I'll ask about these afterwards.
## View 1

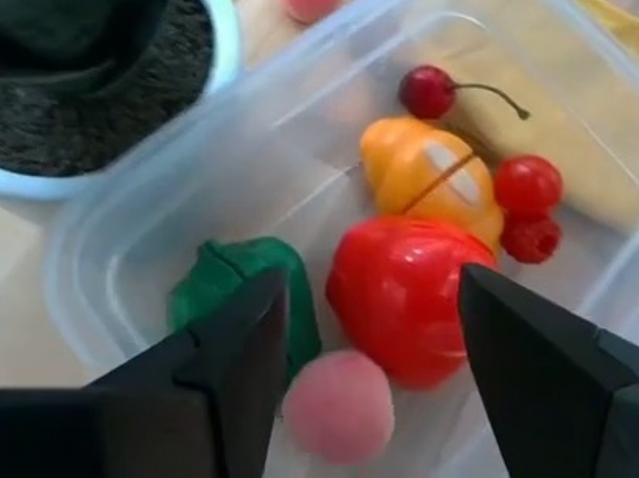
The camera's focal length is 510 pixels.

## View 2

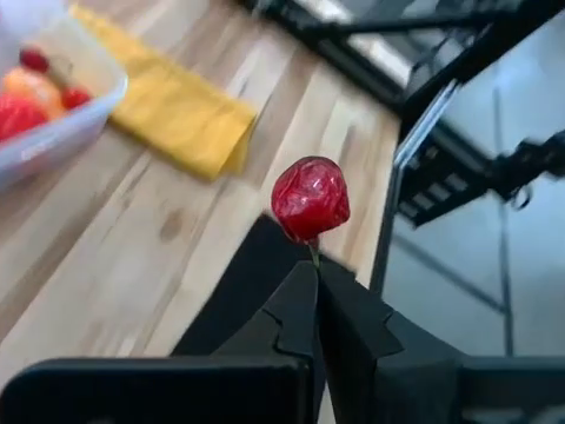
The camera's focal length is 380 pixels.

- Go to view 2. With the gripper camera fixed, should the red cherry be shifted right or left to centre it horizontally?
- right
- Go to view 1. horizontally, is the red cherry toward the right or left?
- right
